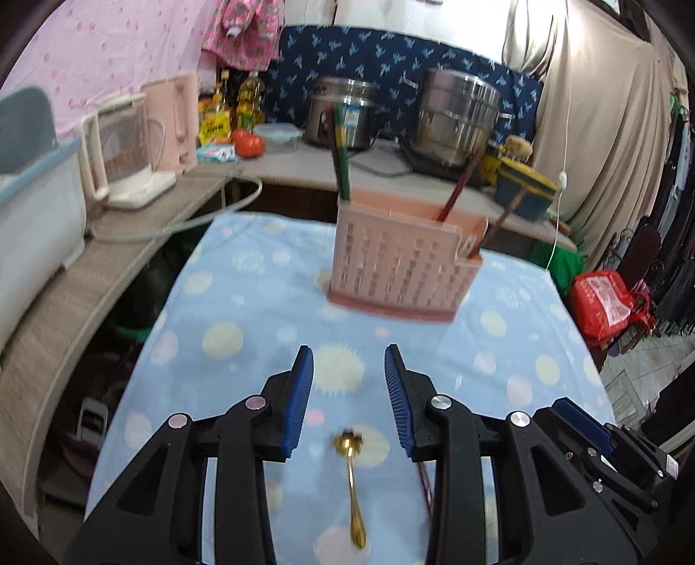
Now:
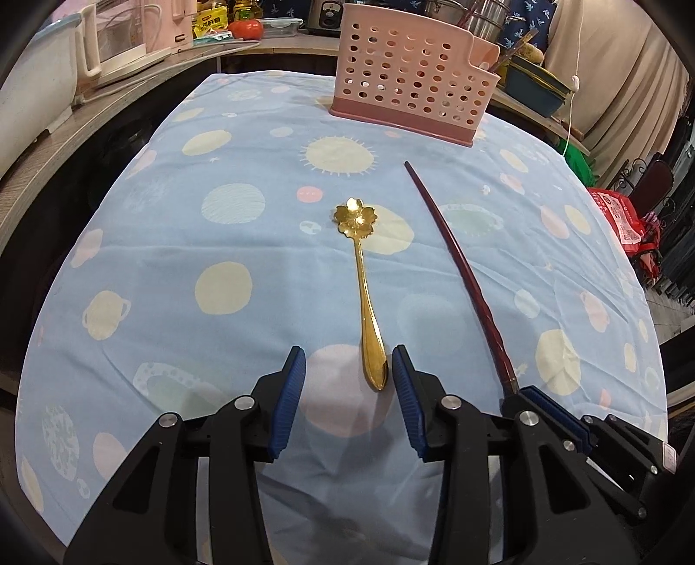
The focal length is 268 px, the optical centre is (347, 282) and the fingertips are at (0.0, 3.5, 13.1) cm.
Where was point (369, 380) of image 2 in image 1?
[356, 541]
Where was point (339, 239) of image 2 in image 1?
[336, 459]
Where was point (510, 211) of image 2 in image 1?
[476, 400]
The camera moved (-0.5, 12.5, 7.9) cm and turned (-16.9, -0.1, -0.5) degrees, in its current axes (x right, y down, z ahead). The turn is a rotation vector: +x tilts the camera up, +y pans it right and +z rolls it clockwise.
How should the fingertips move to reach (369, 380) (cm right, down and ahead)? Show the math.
Match in image 1: (356, 541)
Lens distortion: too large to triangulate
Depth ≈ 12.5 cm
Right of the camera ≈ 1.1 cm
Down from the camera ≈ 4.8 cm
Offset = (right, down, depth) − fingertips = (1.1, 4.8, 12.5) − (0.0, 3.5, 13.1) = (1.1, 1.3, -0.6) cm
Between the fingers? maybe
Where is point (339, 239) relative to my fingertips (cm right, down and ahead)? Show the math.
Match in image 1: (336, 459)
Lens distortion: too large to triangulate
Depth ≈ 17.0 cm
Right of the camera = (x − centre x) × depth ÷ focal length = (339 − 347) × 17.0 ÷ 268 = -0.5 cm
Down from the camera = (y − centre y) × depth ÷ focal length = (239 − 282) × 17.0 ÷ 268 = -2.7 cm
Offset = (right, down, depth) − fingertips = (-0.5, -2.7, 17.0) − (0.0, 3.5, 13.1) = (-0.5, -6.2, 3.9) cm
Between the fingers? no
